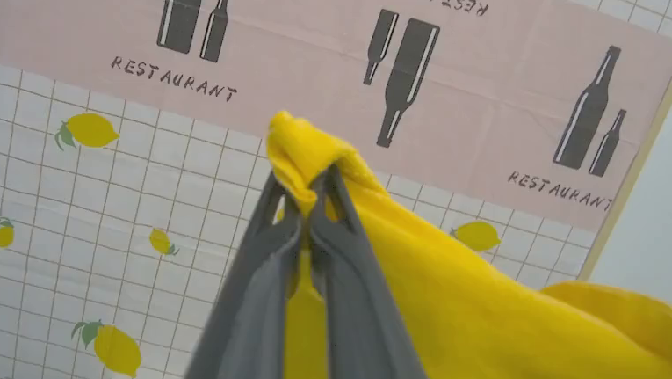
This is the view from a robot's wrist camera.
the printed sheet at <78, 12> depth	527 mm
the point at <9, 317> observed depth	672 mm
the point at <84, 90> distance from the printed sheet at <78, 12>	106 mm
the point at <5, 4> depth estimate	510 mm
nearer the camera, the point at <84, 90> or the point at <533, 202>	The point at <84, 90>
